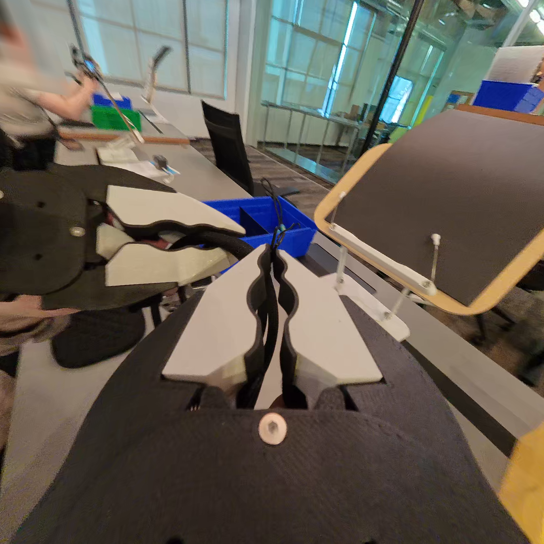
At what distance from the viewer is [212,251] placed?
16.3 centimetres

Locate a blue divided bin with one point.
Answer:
(288, 238)

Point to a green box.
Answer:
(114, 118)

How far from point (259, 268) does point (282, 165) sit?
15.172ft

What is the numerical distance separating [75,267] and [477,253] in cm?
48.0

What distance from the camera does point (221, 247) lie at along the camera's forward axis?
0.17 m

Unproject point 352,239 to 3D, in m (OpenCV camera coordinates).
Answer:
(0.148, -0.060, 0.423)

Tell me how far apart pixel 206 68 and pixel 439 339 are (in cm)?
566.1

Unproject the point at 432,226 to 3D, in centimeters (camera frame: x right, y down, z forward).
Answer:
(27.4, -7.8, 38.9)

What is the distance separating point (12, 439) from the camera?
27.0 cm

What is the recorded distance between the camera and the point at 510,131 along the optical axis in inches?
17.65

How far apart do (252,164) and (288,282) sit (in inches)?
172.03

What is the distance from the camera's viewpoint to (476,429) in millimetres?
367

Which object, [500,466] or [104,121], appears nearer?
[500,466]

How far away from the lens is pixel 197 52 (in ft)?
13.30

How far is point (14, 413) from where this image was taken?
289 mm

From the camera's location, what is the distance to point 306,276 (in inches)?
4.15

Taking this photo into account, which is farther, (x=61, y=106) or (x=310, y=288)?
(x=61, y=106)

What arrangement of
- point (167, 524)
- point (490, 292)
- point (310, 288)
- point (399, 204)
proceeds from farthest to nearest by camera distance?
point (399, 204) → point (490, 292) → point (310, 288) → point (167, 524)
